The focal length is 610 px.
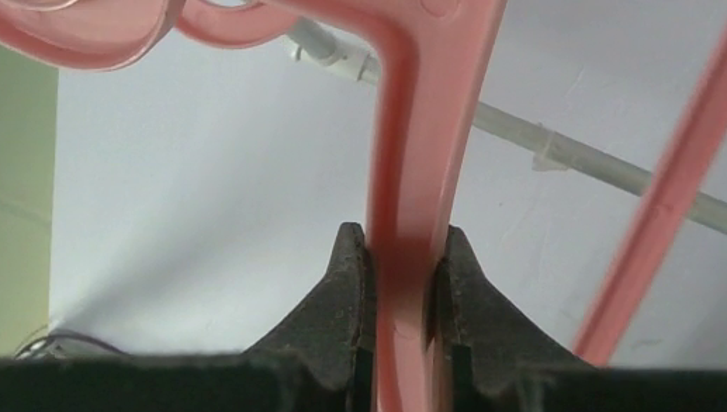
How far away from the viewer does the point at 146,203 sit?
2.841ft

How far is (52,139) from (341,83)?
435 millimetres

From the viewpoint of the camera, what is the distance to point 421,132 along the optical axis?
0.339ft

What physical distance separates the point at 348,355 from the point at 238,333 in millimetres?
890

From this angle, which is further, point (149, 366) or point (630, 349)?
point (630, 349)

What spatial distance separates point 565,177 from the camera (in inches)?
26.43

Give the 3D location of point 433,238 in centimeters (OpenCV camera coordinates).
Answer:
(1.3, 0.6, 11.3)

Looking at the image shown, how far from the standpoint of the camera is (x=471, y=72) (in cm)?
9.5

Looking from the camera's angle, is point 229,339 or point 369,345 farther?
point 229,339

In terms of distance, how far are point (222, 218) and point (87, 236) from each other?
9.21 inches

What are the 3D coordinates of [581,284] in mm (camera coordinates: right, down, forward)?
(267, 96, 727)

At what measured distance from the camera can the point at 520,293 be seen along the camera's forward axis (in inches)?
29.86

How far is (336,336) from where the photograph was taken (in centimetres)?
8.2

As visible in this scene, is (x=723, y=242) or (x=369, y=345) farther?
(x=723, y=242)

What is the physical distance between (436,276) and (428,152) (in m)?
0.02

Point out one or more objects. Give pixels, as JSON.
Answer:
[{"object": "pink hanger", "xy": [409, 107]}]

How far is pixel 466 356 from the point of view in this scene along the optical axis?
0.233ft

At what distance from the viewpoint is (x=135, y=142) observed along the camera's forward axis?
824 mm
